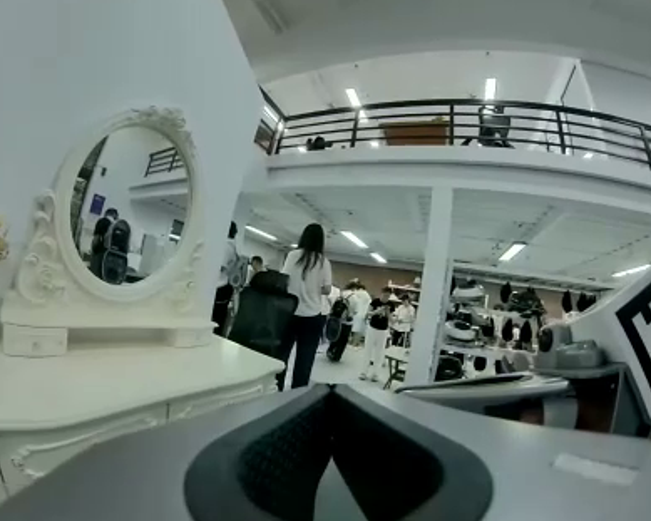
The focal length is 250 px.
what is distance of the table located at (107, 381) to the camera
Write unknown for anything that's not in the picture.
The table located at (107, 381) sits about 45.1 cm away.
